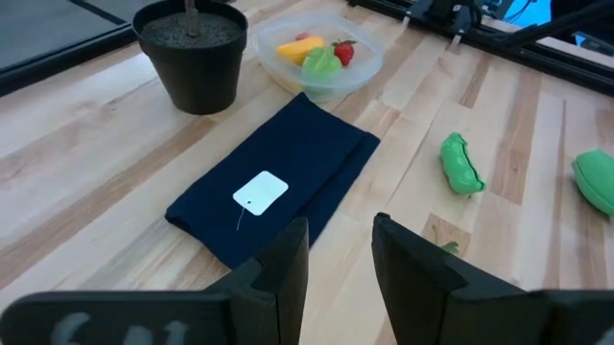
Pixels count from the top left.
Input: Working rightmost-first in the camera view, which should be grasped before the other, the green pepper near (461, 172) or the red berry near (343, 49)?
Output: the green pepper
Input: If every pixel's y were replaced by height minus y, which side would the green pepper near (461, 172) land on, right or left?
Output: right
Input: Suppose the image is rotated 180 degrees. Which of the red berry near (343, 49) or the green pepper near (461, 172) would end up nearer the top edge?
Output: the green pepper
